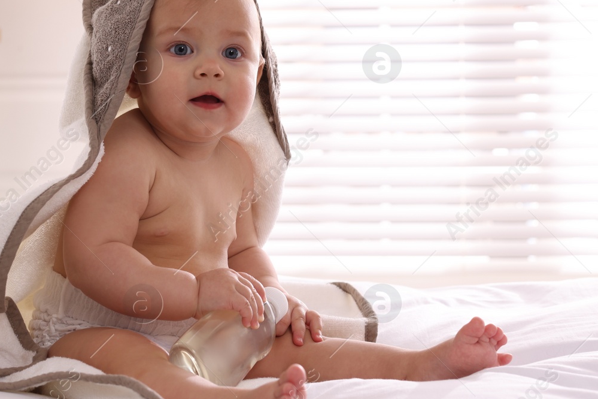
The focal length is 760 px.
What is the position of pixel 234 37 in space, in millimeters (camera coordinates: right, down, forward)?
(-81, -203, 951)

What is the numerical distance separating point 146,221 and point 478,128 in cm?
186

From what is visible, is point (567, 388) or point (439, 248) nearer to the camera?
point (567, 388)

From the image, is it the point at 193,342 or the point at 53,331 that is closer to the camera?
the point at 193,342

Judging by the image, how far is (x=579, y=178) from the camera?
2.61 meters

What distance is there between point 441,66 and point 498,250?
65cm

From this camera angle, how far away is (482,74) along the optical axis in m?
2.62

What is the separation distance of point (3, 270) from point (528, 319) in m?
0.64

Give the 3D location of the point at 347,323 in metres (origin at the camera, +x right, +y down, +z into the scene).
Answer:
(0.06, 0.16, 0.99)

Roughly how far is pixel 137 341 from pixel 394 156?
1.94 m

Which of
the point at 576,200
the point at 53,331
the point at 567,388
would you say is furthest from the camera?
the point at 576,200

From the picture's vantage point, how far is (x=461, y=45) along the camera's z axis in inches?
104

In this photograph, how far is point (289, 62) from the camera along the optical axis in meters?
2.63

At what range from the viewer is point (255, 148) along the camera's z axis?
1.15 metres

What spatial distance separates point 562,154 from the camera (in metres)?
2.62

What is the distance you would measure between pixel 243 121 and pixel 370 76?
1575 mm

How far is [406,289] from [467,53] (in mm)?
1498

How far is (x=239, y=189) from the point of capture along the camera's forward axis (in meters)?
1.09

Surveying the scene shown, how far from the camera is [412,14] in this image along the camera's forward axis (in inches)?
104

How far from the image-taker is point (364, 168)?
2.63 meters

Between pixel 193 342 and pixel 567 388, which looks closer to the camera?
pixel 567 388

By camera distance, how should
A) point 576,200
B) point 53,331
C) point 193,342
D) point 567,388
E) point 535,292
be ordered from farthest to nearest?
point 576,200, point 535,292, point 53,331, point 193,342, point 567,388

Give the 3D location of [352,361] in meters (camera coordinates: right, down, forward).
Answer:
(0.06, 0.18, 0.85)
